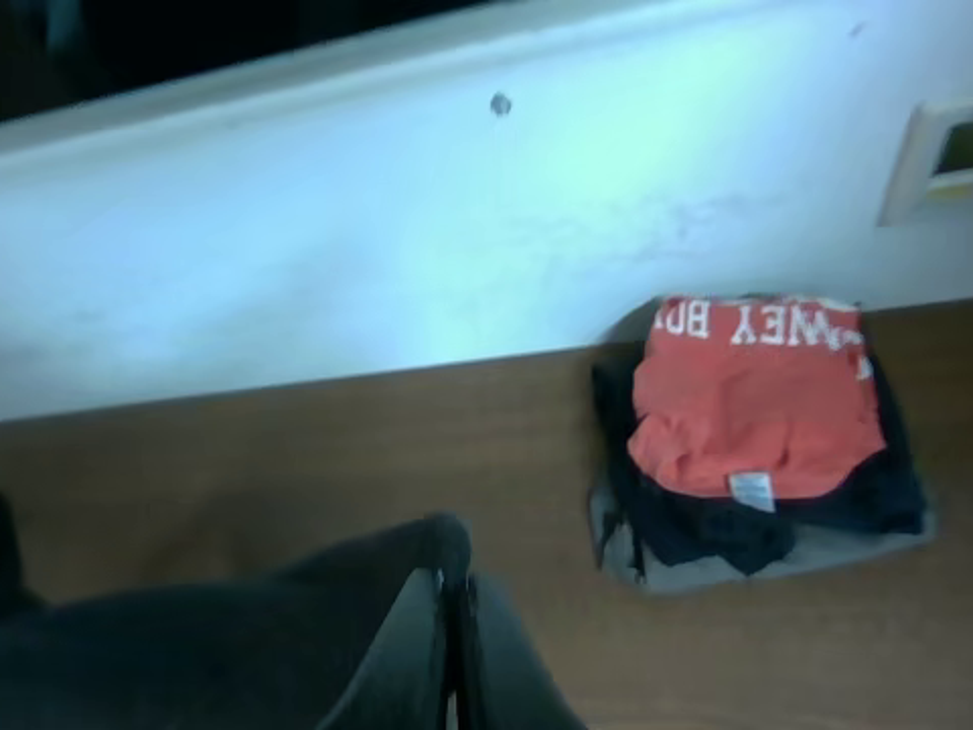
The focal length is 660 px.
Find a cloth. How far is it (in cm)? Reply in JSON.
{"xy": [755, 392], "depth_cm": 59.4}
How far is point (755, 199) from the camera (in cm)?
62.6
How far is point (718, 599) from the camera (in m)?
0.589
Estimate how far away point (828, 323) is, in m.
0.610
